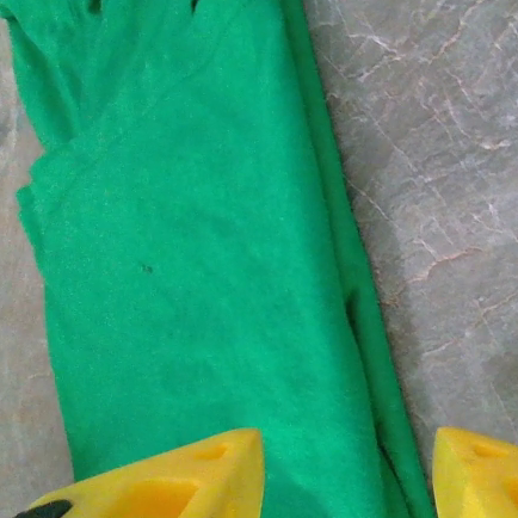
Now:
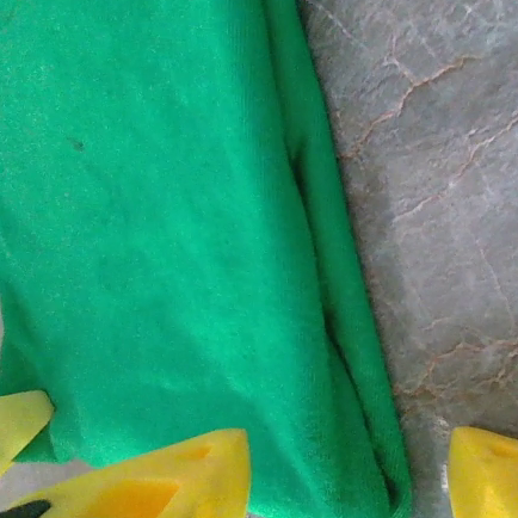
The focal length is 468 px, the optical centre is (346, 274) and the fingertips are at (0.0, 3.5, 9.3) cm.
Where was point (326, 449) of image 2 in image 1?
out of view
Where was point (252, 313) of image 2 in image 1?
[316, 424]
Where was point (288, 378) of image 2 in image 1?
[349, 477]
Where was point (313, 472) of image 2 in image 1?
out of view
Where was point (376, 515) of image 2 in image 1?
out of view
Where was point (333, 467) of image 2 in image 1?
out of view
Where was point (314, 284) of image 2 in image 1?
[368, 405]
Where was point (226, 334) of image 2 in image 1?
[290, 438]
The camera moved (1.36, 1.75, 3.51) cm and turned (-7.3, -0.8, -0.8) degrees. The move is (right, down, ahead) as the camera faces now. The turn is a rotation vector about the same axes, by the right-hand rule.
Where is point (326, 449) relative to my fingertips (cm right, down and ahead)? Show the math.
Same point in image 1: out of view, so can't triangulate
Depth ≈ 10.5 cm
Right of the camera = (x - centre x) · depth / focal length = (326 - 346) · 10.5 / 468 = -0.4 cm
Down from the camera = (y - centre y) · depth / focal length = (449 - 274) · 10.5 / 468 = 3.9 cm
Offset = (right, down, depth) - fingertips = (-0.4, 3.9, 10.5) - (0.0, 3.5, 9.3) = (-0.4, 0.4, 1.2) cm
Between the fingers? maybe
